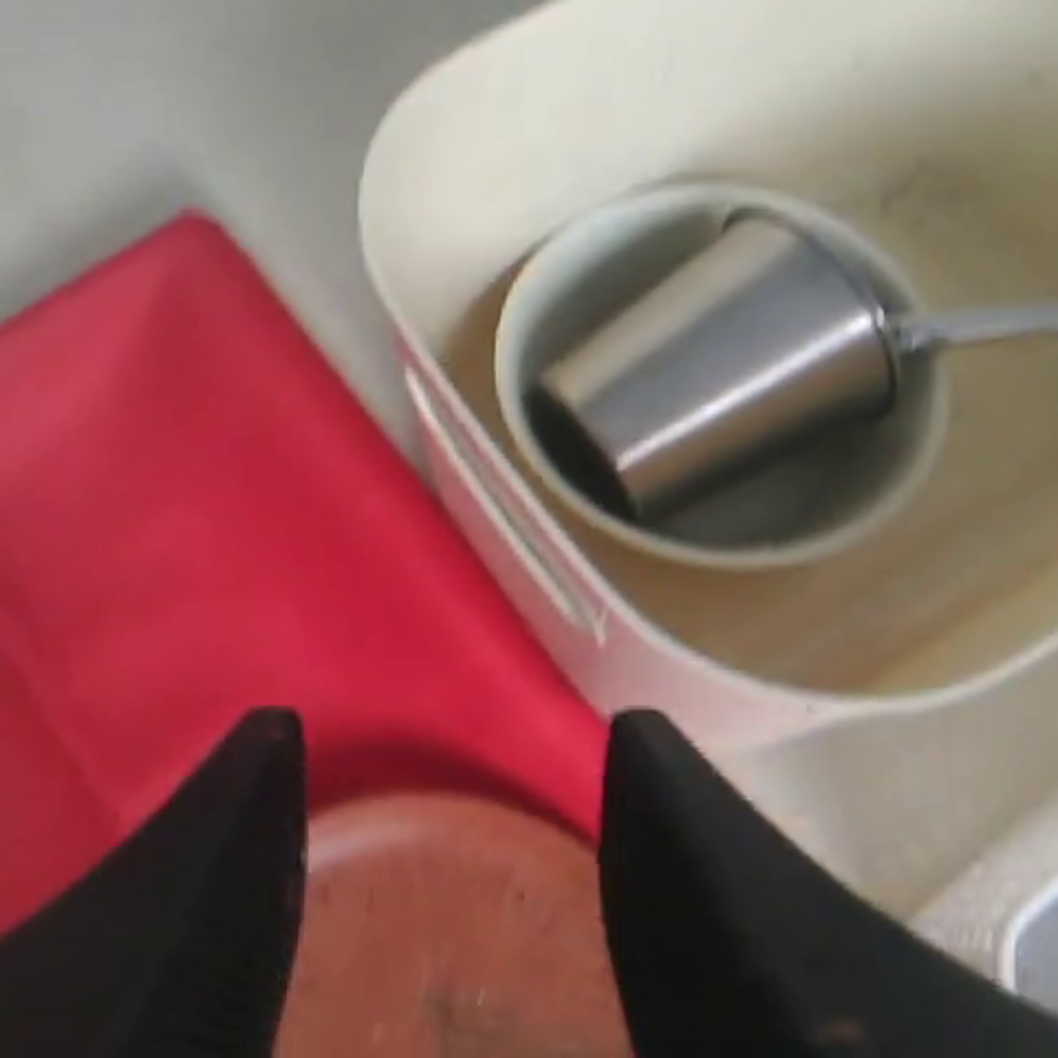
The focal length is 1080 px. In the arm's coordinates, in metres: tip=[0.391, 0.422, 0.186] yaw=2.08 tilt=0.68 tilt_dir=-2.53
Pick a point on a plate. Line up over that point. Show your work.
Plate: at (455, 929)
Going straight down, the gripper lands at: (486, 816)
Error right in the picture: about -0.009 m
Error up in the picture: about -0.030 m
Picture right, in the arm's axes = (cos(yaw), sin(yaw)) = (cos(2.08), sin(2.08)) = (-0.487, 0.873)
Picture up, in the arm's axes = (-sin(yaw), cos(yaw)) = (-0.873, -0.487)
Move = error right * picture right + error up * picture up = -0.009 * (-0.487, 0.873) + (-0.030) * (-0.873, -0.487) = (0.031, 0.007) m
New position = tip + move = (0.391, 0.422) + (0.031, 0.007) = (0.422, 0.429) m
Distance to move = sqrt(0.031^2 + 0.007^2) = 0.032 m
Lined up already (within 0.02 m)? 0.032 >= 0.02, so no
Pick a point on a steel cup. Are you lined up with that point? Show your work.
Steel cup: at (717, 366)
Going straight down, the gripper lands at: (486, 816)
Error right in the picture: about 0.064 m
Error up in the picture: about 0.119 m
Picture right, in the arm's axes = (cos(yaw), sin(yaw)) = (cos(2.08), sin(2.08)) = (-0.487, 0.873)
Picture up, in the arm's axes = (-sin(yaw), cos(yaw)) = (-0.873, -0.487)
Move = error right * picture right + error up * picture up = 0.064 * (-0.487, 0.873) + 0.119 * (-0.873, -0.487) = (-0.135, -0.002) m
New position = tip + move = (0.391, 0.422) + (-0.135, -0.002) = (0.256, 0.420) m
Distance to move = sqrt((-0.135)^2 + (-0.002)^2) = 0.135 m
Lined up (within 0.02 m)? 0.135 >= 0.02, so no
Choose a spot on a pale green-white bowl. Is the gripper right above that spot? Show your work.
Pale green-white bowl: at (514, 366)
Going straight down, the gripper lands at: (486, 816)
Error right in the picture: about 0.009 m
Error up in the picture: about 0.125 m
Picture right, in the arm's axes = (cos(yaw), sin(yaw)) = (cos(2.08), sin(2.08)) = (-0.487, 0.873)
Picture up, in the arm's axes = (-sin(yaw), cos(yaw)) = (-0.873, -0.487)
Move = error right * picture right + error up * picture up = 0.009 * (-0.487, 0.873) + 0.125 * (-0.873, -0.487) = (-0.114, -0.053) m
New position = tip + move = (0.391, 0.422) + (-0.114, -0.053) = (0.277, 0.369) m
Distance to move = sqrt((-0.114)^2 + (-0.053)^2) = 0.126 m
Lined up (within 0.02 m)? 0.126 >= 0.02, so no
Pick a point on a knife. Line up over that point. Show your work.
Knife: at (1030, 322)
Going straight down, the gripper lands at: (486, 816)
Error right in the picture: about 0.183 m
Error up in the picture: about 0.164 m
Picture right, in the arm's axes = (cos(yaw), sin(yaw)) = (cos(2.08), sin(2.08)) = (-0.487, 0.873)
Picture up, in the arm's axes = (-sin(yaw), cos(yaw)) = (-0.873, -0.487)
Move = error right * picture right + error up * picture up = 0.183 * (-0.487, 0.873) + 0.164 * (-0.873, -0.487) = (-0.232, 0.080) m
New position = tip + move = (0.391, 0.422) + (-0.232, 0.080) = (0.159, 0.502) m
Distance to move = sqrt((-0.232)^2 + 0.080^2) = 0.245 m
Lined up already (within 0.02 m)? 0.245 >= 0.02, so no
